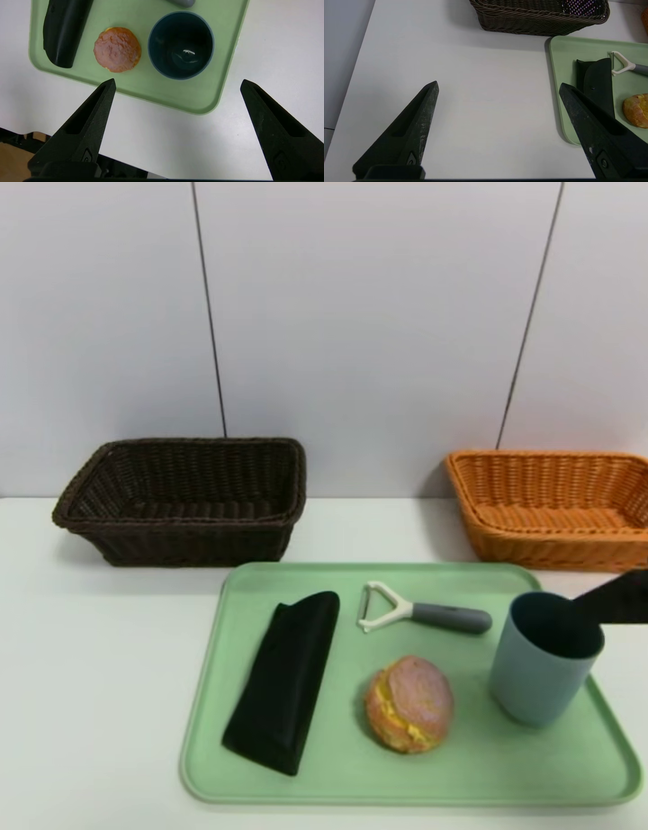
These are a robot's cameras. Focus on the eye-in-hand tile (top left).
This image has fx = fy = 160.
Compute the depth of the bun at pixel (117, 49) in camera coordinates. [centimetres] 23.8
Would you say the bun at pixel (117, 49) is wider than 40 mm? Yes
